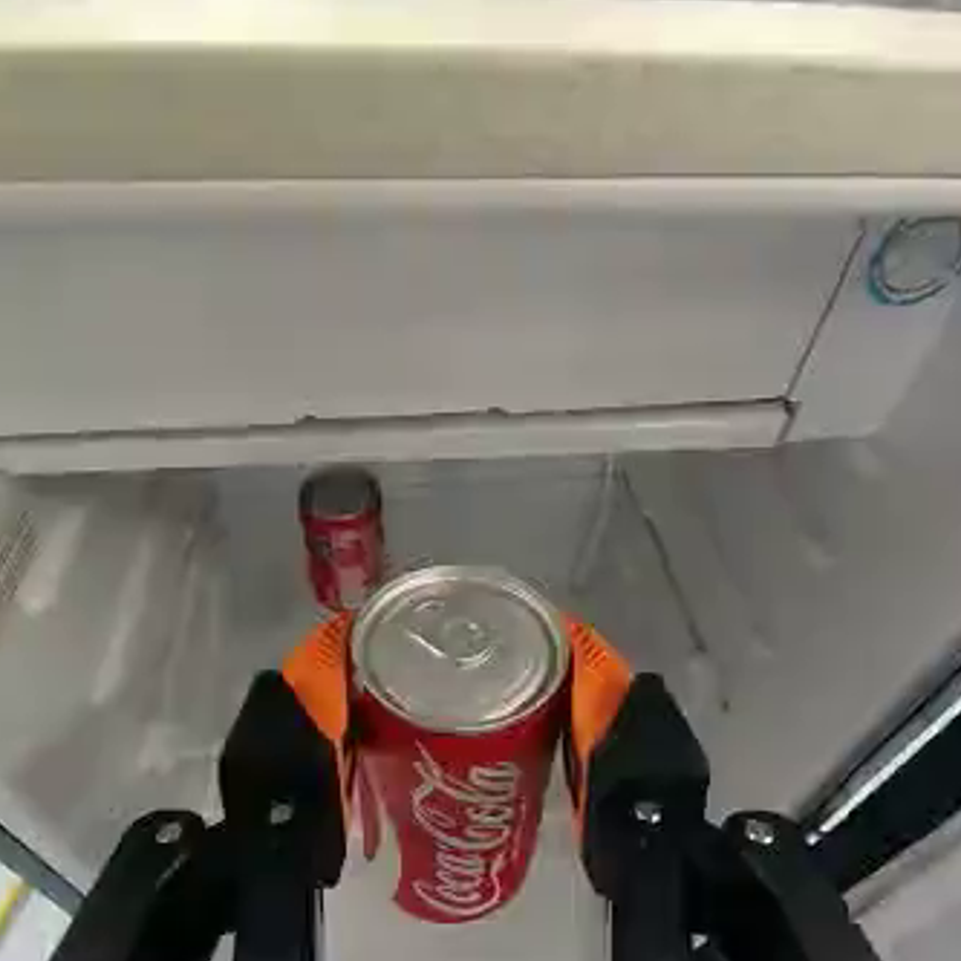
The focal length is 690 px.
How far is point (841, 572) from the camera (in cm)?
35.2
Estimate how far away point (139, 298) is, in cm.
22.4
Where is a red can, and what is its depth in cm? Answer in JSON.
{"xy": [339, 500], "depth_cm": 46.8}
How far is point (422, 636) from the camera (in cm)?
15.8
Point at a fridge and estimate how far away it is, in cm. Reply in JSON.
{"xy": [789, 284], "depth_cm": 25.3}
